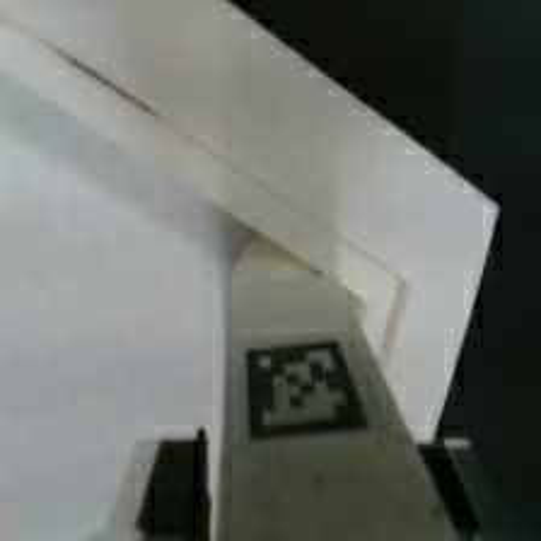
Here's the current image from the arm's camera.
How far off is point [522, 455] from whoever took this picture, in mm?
155 millimetres.
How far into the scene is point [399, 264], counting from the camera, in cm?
10.5 centimetres.
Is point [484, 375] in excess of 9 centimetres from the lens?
Yes.
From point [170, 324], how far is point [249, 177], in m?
0.049 metres.
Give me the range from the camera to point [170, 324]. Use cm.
12.9 centimetres.
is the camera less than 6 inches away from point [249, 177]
Yes.
